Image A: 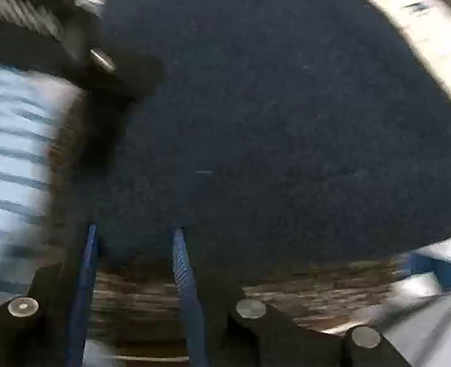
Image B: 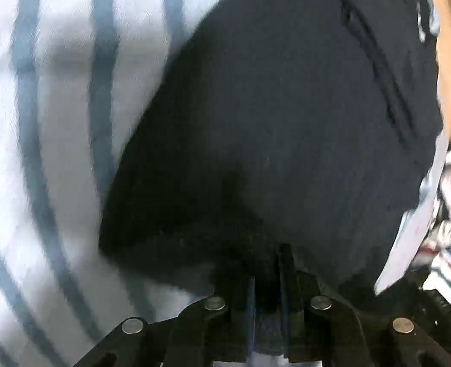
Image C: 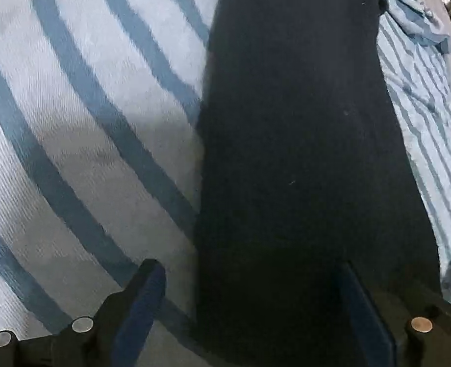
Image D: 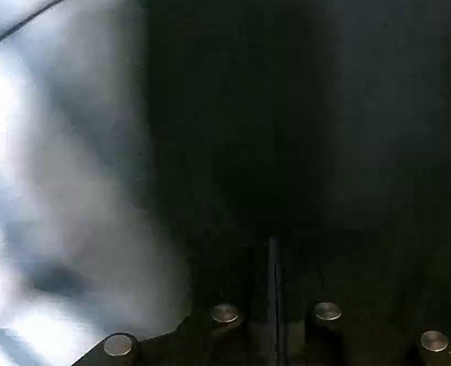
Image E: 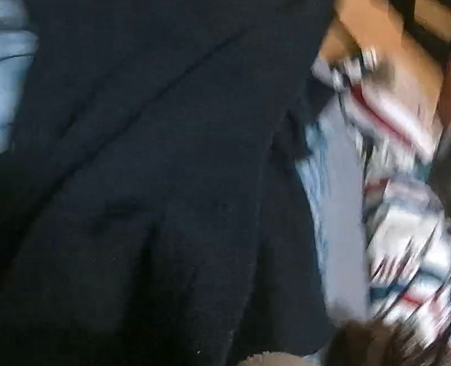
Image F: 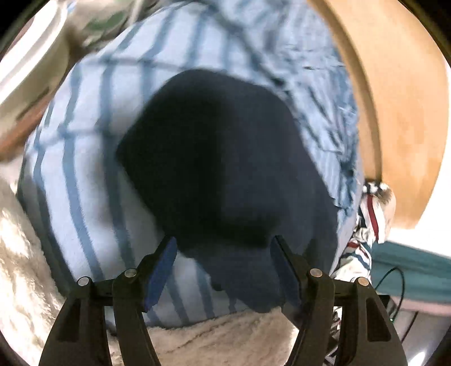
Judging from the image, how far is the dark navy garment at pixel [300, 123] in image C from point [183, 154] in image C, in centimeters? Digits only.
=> 6.3
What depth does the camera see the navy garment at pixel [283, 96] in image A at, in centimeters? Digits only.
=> 13.7
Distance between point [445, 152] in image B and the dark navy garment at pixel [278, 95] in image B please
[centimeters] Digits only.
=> 63.9
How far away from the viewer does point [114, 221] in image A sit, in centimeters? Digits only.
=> 12.0
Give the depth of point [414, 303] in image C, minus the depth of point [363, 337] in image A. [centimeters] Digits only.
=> 5.4
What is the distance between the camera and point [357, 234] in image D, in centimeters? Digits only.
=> 13.5
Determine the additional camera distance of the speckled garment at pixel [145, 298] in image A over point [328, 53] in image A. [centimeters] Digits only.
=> 3.2
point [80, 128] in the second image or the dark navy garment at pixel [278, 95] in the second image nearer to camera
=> point [80, 128] in the second image
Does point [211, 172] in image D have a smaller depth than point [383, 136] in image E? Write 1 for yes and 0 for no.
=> 1
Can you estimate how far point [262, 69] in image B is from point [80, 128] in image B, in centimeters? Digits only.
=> 11.0
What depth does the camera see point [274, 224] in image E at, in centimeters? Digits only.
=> 44.3
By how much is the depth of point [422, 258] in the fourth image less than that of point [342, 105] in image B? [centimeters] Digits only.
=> 6.3
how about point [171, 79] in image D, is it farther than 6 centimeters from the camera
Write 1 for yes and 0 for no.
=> 1
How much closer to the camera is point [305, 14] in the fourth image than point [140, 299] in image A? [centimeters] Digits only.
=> 5.8
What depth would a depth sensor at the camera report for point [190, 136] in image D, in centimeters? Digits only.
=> 13.1
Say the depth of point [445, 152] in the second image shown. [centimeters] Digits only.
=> 51.0
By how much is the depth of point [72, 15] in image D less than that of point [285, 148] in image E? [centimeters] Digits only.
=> 37.3
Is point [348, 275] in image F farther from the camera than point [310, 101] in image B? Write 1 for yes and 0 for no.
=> 1
